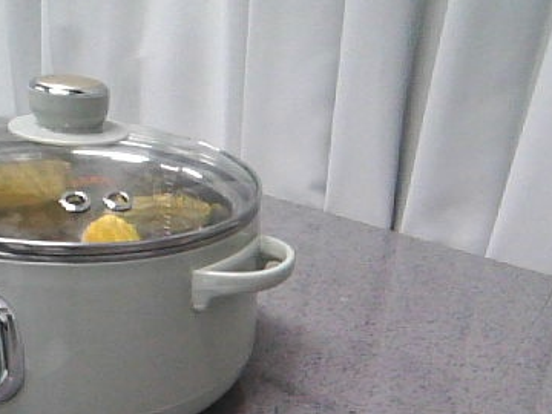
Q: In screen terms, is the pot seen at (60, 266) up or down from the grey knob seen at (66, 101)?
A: down
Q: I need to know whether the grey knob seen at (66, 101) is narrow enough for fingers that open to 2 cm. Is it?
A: no
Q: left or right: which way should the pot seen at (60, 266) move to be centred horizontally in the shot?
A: right
